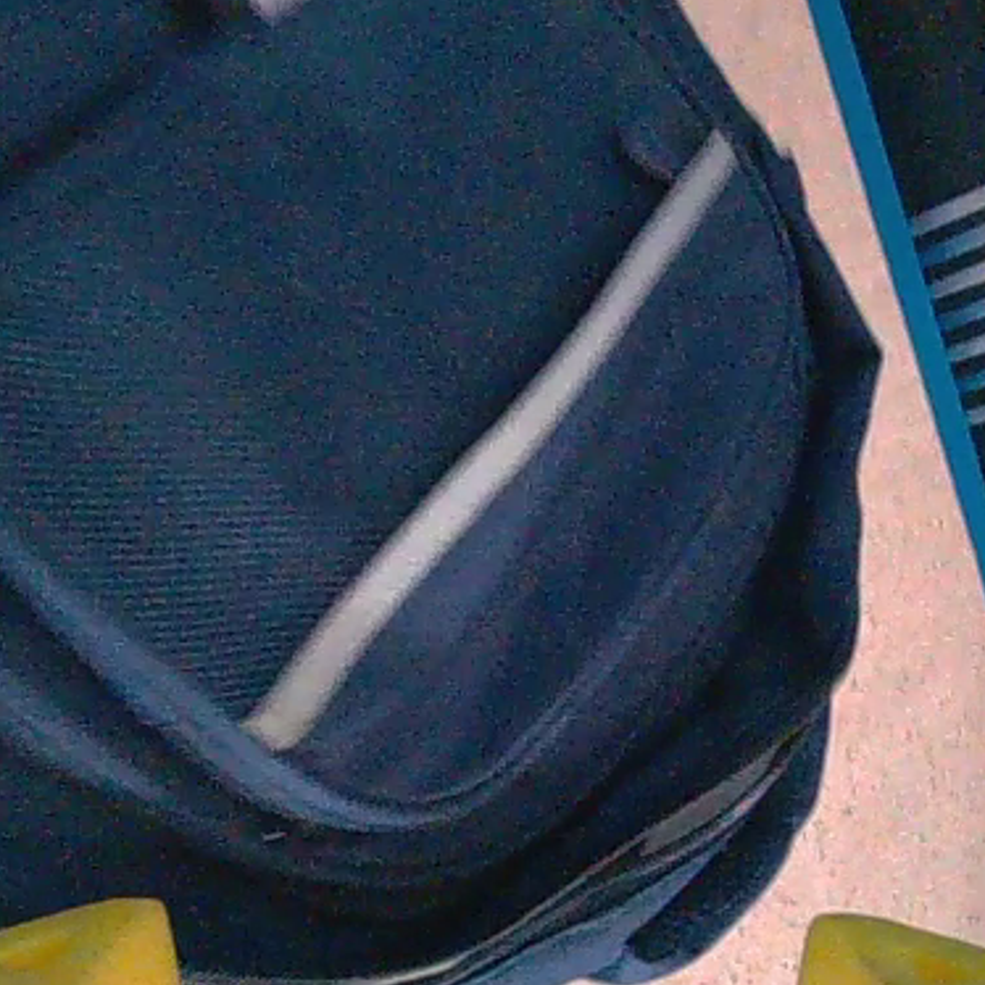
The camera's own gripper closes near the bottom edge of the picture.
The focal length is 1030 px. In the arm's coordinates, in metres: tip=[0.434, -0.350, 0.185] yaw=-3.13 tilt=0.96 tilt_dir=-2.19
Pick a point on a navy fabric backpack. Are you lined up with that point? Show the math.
Navy fabric backpack: at (341, 433)
Where the gripper would land if lowered straight down: (33, 900)
Offset right in the picture: about 0.044 m
Offset up in the picture: about 0.096 m
Picture right, in the arm's axes = (cos(yaw), sin(yaw)) = (cos(-3.13), sin(-3.13)) = (-1.000, -0.012)
Picture up, in the arm's axes = (-sin(yaw), cos(yaw)) = (0.012, -1.000)
Move = offset right * picture right + offset up * picture up = 0.044 * (-1.000, -0.012) + 0.096 * (0.012, -1.000) = (-0.043, -0.097) m
Goal = tip + move = (0.434, -0.350) + (-0.043, -0.097) = (0.391, -0.447) m
Distance to move = sqrt((-0.043)^2 + (-0.097)^2) = 0.106 m
Lined up (within 0.02 m)? 0.106 >= 0.02, so no
